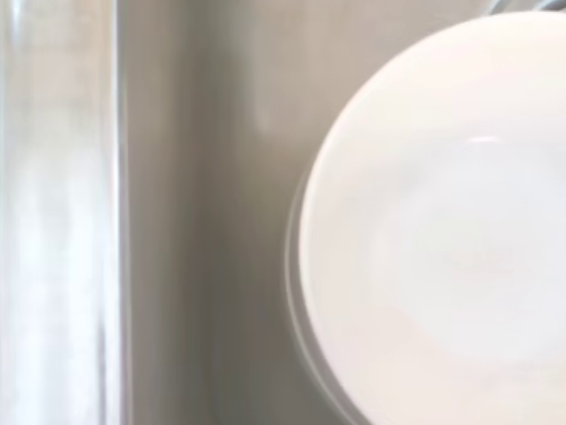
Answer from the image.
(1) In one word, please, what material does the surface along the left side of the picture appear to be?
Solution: Metal
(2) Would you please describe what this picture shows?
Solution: A slightly blurry close-up from above shows round white dishes stacked in what looks like a stainless steel sink.
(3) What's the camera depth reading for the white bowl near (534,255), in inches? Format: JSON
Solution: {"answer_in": 13.7}
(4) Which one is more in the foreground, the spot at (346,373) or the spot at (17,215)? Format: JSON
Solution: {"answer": "spot at (17,215)"}
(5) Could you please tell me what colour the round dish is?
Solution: White
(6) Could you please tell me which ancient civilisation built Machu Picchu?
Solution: Machu Picchu was built by the Inca.
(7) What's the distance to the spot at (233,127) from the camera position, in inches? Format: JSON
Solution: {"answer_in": 16.5}
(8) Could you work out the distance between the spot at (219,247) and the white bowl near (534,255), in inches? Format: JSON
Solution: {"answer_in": 5.1}
